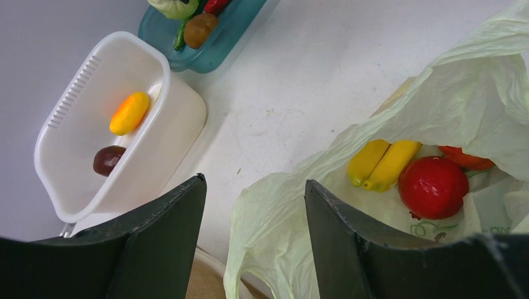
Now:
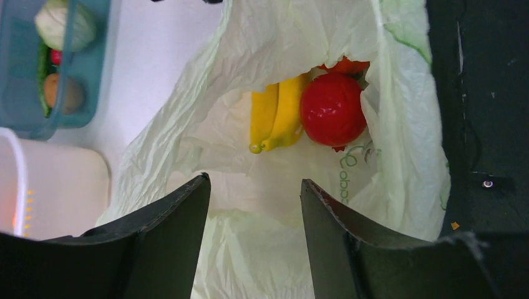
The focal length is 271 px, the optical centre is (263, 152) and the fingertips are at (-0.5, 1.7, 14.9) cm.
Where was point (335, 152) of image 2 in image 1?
[411, 217]
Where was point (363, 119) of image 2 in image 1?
[455, 211]
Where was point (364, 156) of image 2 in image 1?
[436, 236]
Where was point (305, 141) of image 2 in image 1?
[390, 194]
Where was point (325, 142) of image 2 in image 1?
[413, 209]
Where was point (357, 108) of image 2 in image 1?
[457, 200]
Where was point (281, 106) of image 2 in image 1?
[388, 158]
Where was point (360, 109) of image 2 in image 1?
[461, 204]
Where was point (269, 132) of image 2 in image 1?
[368, 174]
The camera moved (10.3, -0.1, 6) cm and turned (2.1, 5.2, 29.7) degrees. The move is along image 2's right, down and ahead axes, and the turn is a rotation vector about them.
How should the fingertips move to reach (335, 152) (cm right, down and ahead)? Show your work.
Match in image 1: (411, 217)
Lens distortion: small
Corrected for the turn = (411, 217) rotated by (-2.1, -5.2, -29.7) degrees = (396, 151)
Parallax in x = 396 − 335 = 61 px
Pixels from centre = 396 − 263 = 133 px
Depth = (focal length × move right − pixels from centre × move ahead) / parallax = (271 × 10.3 − 133 × 6) / 61 = (2791.3 − 798) / 61 = 1993.3 / 61 = 32.7 cm
Right of the camera = (x − centre x) × depth / focal length = (335 − 263) × 32.7 / 271 = 8.7 cm
Down from the camera = (y − centre y) × depth / focal length = (152 − 152) × 32.7 / 271 = 0.0 cm
Offset = (right, down, depth) − fingertips = (8.7, 0.0, 32.7) − (-0.5, 1.7, 14.9) = (9.2, -1.7, 17.8) cm
Between the fingers? no
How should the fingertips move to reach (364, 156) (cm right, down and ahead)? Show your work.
Match in image 1: (436, 236)
Lens distortion: small
Corrected for the turn = (436, 236) rotated by (-2.1, -5.2, -29.7) degrees = (425, 155)
Parallax in x = 425 − 364 = 61 px
Pixels from centre = 425 − 263 = 162 px
Depth = (focal length × move right − pixels from centre × move ahead) / parallax = (271 × 10.3 − 162 × 6) / 61 = (2791.3 − 972) / 61 = 1819.3 / 61 = 29.8 cm
Right of the camera = (x − centre x) × depth / focal length = (364 − 263) × 29.8 / 271 = 11.1 cm
Down from the camera = (y − centre y) × depth / focal length = (156 − 152) × 29.8 / 271 = 0.4 cm
Offset = (right, down, depth) − fingertips = (11.1, 0.4, 29.8) − (-0.5, 1.7, 14.9) = (11.6, -1.3, 14.9) cm
Between the fingers? no
